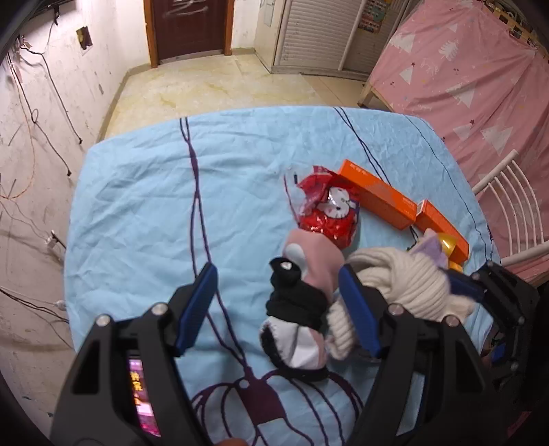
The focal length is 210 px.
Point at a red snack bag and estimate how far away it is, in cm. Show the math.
Pixel: (328, 211)
Endpoints: (304, 193), (357, 221)
Apparent size = √((357 - 304)² + (221 - 193)²) = 60 px
True size ≈ 4.7 cm
Depth = focal length · true size / apparent size = 210 · 4.7 / 60 = 16.4 cm
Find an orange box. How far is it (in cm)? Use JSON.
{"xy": [378, 197], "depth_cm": 17.8}
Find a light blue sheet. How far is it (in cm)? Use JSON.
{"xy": [128, 253], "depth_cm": 13.9}
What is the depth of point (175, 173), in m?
0.18
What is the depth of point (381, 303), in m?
0.08
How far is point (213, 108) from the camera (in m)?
1.33
